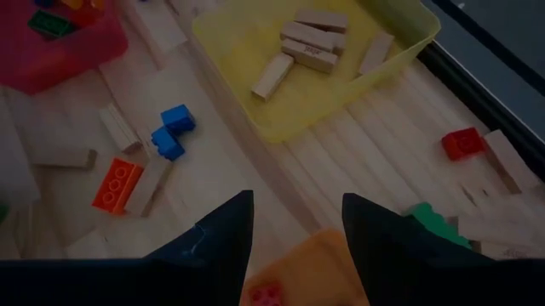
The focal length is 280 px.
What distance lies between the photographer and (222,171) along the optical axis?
1.152 ft

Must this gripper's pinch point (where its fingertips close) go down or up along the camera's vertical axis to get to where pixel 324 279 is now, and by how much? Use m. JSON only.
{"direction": "down", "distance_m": 0.121}

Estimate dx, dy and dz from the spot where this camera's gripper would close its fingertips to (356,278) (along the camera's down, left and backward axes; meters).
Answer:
(0.119, -0.080, -0.195)

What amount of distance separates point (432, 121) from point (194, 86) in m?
0.33

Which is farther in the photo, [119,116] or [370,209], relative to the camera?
[119,116]

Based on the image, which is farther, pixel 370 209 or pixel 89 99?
pixel 89 99

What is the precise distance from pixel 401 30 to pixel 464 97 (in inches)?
4.85

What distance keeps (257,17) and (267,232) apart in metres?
0.30

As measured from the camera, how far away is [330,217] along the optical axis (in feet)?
1.07

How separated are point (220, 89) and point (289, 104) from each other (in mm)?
100

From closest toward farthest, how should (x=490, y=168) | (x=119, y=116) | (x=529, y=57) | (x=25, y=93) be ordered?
(x=490, y=168)
(x=119, y=116)
(x=25, y=93)
(x=529, y=57)

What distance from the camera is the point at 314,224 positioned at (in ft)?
1.07

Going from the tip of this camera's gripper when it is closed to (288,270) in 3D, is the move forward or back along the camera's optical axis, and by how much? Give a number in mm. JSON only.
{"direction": "forward", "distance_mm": 202}

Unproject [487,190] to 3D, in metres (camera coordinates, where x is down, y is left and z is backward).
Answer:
(0.044, -0.253, -0.326)

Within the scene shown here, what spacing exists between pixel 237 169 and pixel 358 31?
0.884 ft

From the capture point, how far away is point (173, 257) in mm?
58

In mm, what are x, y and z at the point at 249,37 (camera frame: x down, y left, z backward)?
(-174, 37, -412)

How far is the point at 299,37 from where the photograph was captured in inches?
14.63

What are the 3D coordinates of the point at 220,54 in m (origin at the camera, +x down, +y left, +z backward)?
(-0.146, 0.079, -0.405)

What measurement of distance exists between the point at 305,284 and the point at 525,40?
1.76 metres

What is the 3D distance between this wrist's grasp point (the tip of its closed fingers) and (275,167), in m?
0.24

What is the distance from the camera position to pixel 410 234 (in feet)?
0.23

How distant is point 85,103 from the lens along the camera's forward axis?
1.291ft

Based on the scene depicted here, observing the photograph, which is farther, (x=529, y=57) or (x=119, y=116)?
(x=529, y=57)

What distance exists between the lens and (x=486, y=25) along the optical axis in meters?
1.41

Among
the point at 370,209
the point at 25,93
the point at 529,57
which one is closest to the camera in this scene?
the point at 370,209

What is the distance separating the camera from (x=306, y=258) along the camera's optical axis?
314 mm
